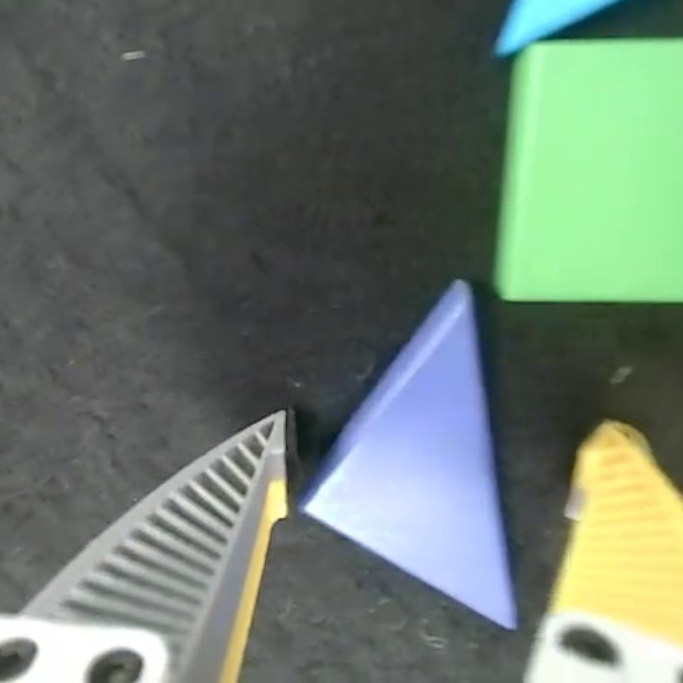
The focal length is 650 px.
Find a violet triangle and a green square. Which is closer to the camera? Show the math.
Violet triangle: at (426, 477), depth ≈ 10.6 cm
Green square: at (632, 170), depth ≈ 8.6 cm
Comparison: 8.6 < 10.6
Closer: green square
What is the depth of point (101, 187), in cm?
9.4
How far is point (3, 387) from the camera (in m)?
0.11
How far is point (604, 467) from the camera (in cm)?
10.2
